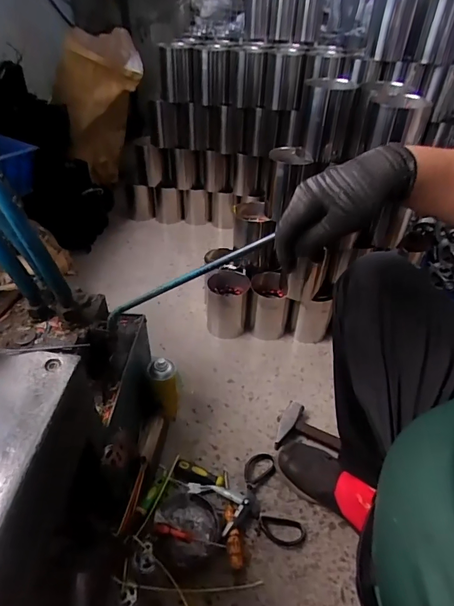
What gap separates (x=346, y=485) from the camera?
739mm

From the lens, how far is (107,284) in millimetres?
1316

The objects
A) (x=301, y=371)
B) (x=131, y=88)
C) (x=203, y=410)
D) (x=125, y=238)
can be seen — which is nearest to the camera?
(x=203, y=410)

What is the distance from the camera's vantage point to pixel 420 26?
1.14m

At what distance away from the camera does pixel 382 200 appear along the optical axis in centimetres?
42.3

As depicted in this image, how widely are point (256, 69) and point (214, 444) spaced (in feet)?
3.69

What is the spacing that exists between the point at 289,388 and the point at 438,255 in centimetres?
56.6

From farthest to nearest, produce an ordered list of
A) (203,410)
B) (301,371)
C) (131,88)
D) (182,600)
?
1. (131,88)
2. (301,371)
3. (203,410)
4. (182,600)

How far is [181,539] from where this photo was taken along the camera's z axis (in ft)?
2.27

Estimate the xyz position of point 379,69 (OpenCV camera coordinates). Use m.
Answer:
(0.455, -0.697, 1.189)

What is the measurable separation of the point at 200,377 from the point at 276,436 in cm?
26.6

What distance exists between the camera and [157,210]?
1.67 meters

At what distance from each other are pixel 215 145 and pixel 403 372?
1.18 metres

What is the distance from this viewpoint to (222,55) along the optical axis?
124.3 cm

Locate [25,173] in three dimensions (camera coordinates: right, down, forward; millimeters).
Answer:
(-624, -401, 1233)

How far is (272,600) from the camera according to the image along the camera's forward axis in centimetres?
68.3

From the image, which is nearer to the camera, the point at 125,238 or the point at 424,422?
the point at 424,422

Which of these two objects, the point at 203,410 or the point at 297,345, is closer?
the point at 203,410

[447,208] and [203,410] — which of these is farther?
[203,410]

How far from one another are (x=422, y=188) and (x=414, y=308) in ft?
0.59

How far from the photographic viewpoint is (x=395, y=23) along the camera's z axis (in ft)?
3.73

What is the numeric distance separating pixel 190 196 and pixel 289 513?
123.2cm

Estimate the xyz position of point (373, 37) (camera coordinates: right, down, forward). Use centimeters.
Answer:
(44.4, -80.6, 120.8)
